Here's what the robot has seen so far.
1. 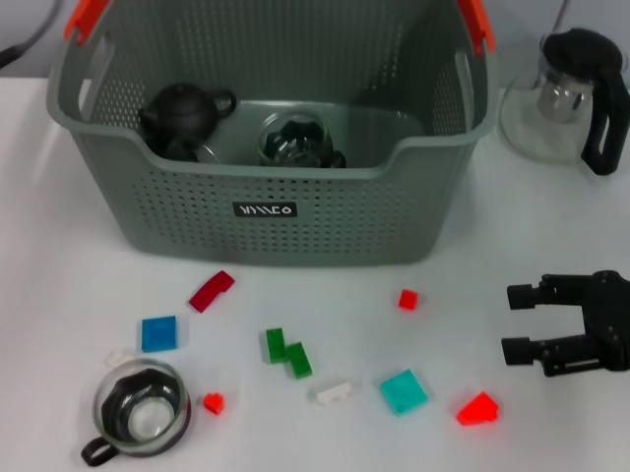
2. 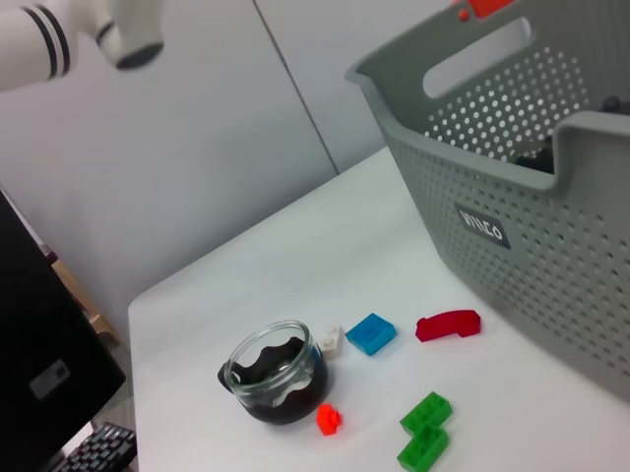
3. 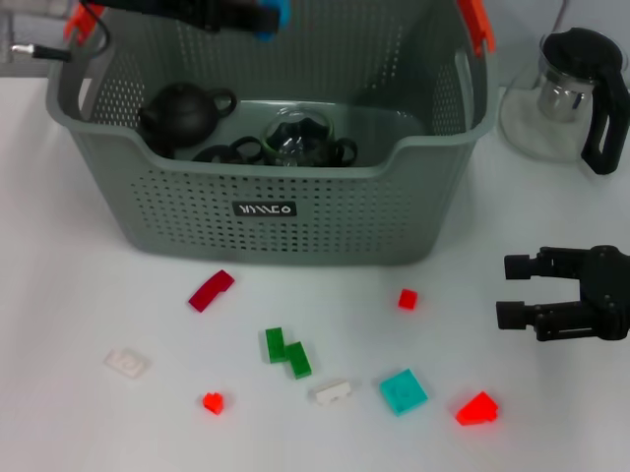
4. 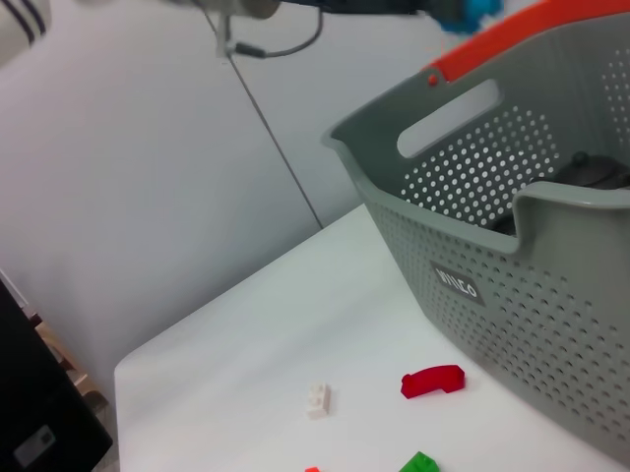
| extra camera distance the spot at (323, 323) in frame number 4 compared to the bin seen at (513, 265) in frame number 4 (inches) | 14 |
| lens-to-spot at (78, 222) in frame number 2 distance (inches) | 32 |
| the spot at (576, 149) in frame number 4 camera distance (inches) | 23 |
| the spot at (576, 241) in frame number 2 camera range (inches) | 12 |
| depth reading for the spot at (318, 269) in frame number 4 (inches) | 30 |
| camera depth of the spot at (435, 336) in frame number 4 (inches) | 21 |
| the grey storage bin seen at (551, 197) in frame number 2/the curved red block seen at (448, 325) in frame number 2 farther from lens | curved red block |
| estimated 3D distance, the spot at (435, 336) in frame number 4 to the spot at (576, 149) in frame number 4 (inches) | 9 |
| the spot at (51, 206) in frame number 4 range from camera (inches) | 31 |
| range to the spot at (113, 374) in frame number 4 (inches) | 33 |
